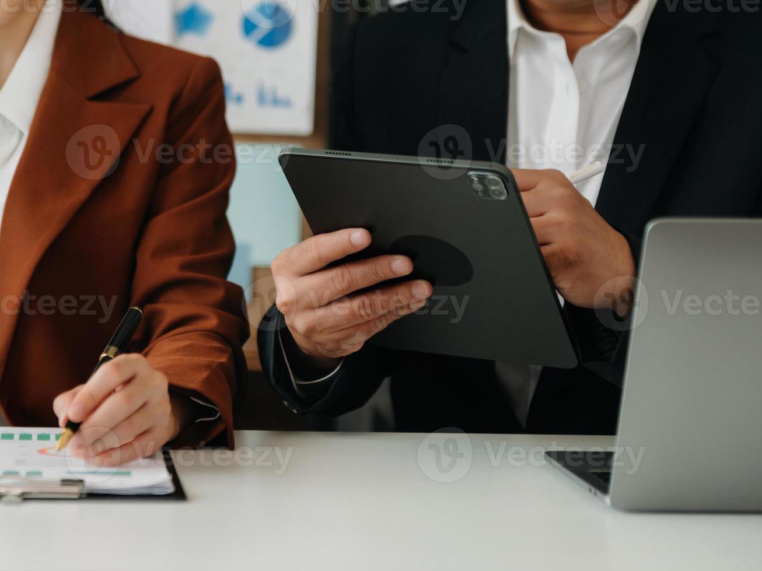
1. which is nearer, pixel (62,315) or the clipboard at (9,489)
the clipboard at (9,489)
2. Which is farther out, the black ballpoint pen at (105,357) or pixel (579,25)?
pixel (579,25)
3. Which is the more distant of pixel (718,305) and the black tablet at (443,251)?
the black tablet at (443,251)
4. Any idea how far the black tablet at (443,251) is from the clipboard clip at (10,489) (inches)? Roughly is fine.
14 inches
